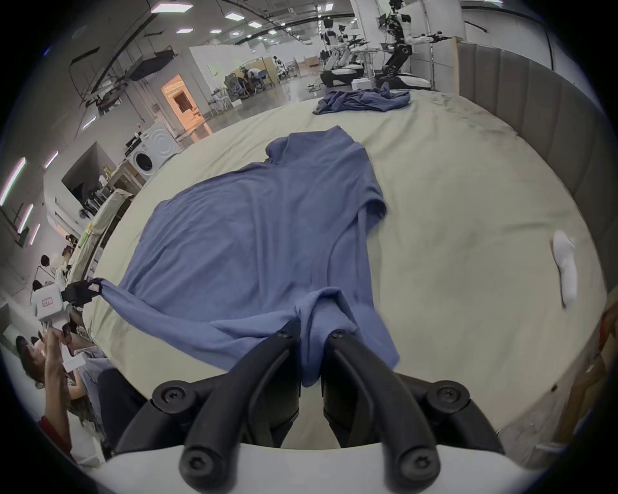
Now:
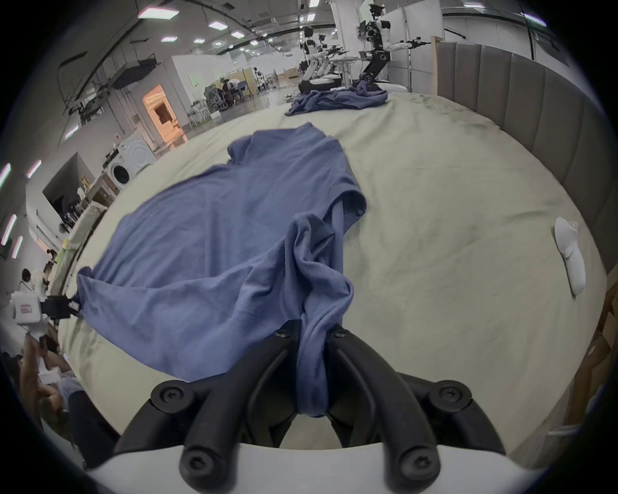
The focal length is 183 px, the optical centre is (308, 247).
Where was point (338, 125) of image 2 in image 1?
[364, 131]
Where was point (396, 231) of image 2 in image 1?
[409, 233]
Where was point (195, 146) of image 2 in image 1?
[225, 140]
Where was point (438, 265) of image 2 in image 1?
[439, 262]
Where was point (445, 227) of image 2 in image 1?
[449, 232]
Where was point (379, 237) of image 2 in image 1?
[395, 237]
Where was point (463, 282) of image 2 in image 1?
[458, 277]
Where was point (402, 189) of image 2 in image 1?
[418, 197]
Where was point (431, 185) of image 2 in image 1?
[442, 194]
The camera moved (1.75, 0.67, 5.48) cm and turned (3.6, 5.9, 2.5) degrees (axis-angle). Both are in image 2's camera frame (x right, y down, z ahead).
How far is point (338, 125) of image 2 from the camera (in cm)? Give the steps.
In image 1: (364, 131)
Lens distortion: too large to triangulate
Depth ≈ 36.8 cm
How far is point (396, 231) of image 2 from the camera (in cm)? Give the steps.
In image 1: (409, 233)
Lens distortion: too large to triangulate
Depth ≈ 17.3 cm
